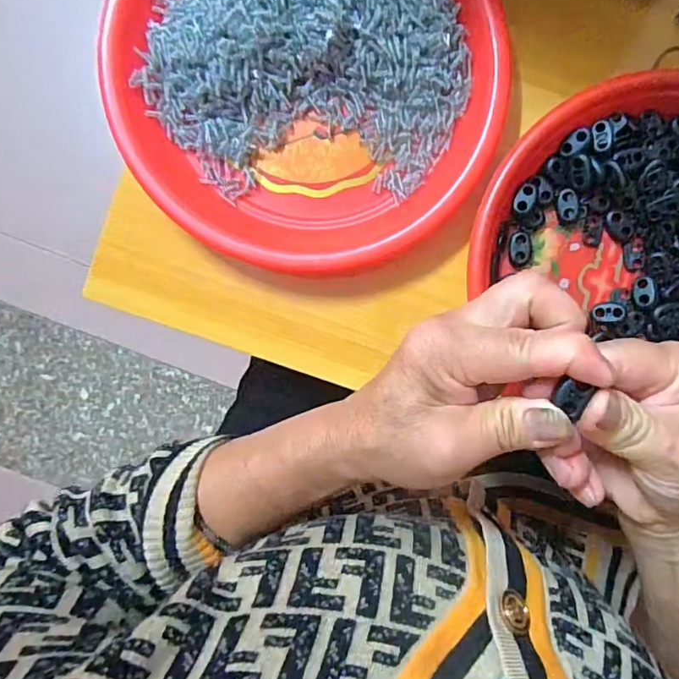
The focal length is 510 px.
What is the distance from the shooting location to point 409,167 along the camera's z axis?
12.14 inches

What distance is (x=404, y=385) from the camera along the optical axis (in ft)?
0.655

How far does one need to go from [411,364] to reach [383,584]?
8.9 cm

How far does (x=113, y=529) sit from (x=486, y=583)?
178 mm

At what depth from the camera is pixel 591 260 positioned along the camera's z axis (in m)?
0.302

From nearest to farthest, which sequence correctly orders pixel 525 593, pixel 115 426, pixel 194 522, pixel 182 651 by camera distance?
pixel 182 651, pixel 525 593, pixel 194 522, pixel 115 426

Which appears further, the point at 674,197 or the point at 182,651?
the point at 674,197

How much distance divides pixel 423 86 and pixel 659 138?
0.149m

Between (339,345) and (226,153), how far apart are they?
135 millimetres

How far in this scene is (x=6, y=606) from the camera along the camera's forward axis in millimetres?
232

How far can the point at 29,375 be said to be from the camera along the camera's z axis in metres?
0.908

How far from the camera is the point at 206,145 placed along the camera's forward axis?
0.323m

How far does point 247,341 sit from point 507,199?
0.599 ft

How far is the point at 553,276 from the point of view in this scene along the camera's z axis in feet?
0.999

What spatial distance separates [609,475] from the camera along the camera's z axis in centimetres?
22.6

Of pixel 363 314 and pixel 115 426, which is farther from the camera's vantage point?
pixel 115 426

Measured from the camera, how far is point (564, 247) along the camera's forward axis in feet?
0.991

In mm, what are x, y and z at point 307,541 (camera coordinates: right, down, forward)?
(-12, 88, 223)

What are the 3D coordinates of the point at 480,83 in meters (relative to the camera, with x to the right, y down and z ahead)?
(0.086, -0.153, 0.294)

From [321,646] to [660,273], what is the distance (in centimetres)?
27.5

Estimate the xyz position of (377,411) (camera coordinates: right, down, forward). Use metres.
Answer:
(0.017, 0.029, 0.207)

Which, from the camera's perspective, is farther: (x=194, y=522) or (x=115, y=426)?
(x=115, y=426)

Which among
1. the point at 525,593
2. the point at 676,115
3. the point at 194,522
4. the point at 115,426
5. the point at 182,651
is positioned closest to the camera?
the point at 182,651
